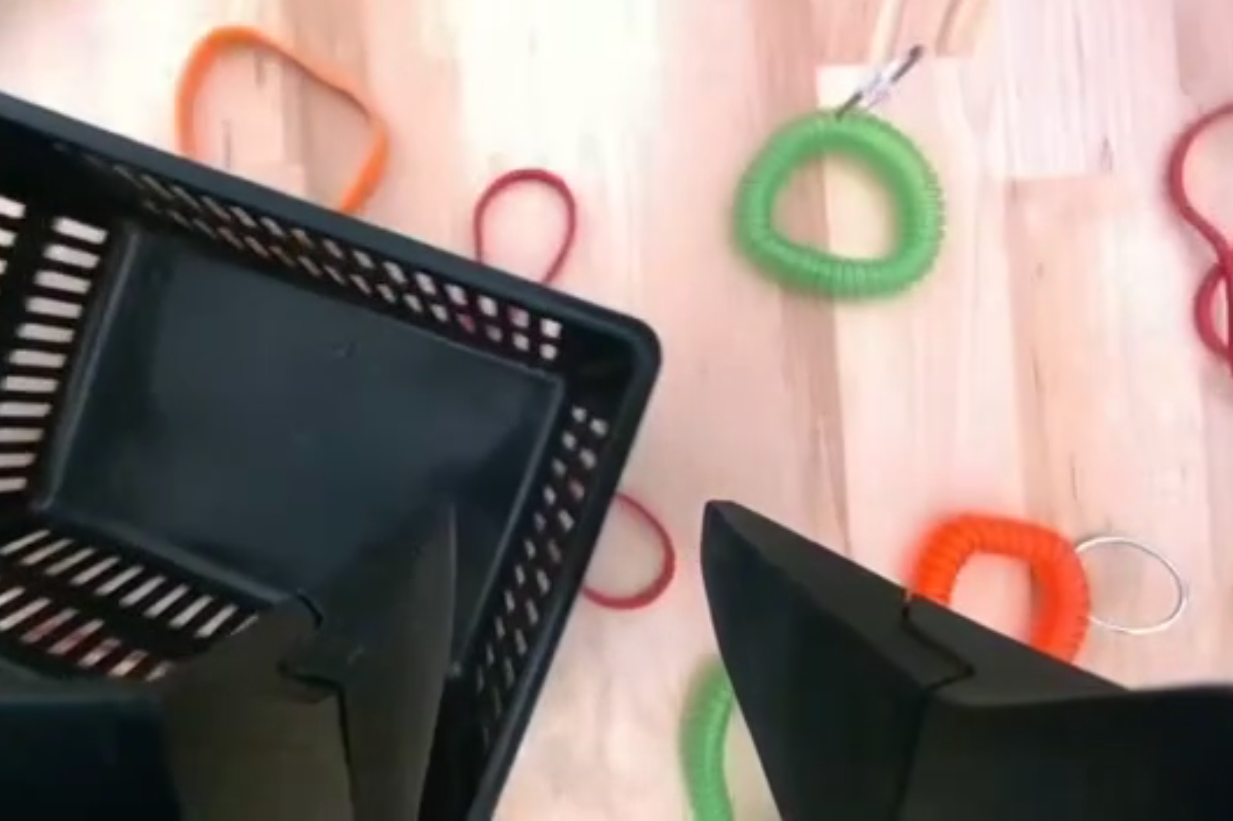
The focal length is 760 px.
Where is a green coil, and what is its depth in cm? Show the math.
Position in the image: (859, 136)
Opposite edges: (736, 203), (941, 203)
Size in pixels = 941 - 736 = 205 px
True size ≈ 5.2 cm
Depth = focal length · true size / size in pixels = 760 · 5.2 / 205 = 19.3 cm
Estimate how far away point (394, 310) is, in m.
0.196
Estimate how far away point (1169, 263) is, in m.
0.193
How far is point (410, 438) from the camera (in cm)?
20.3
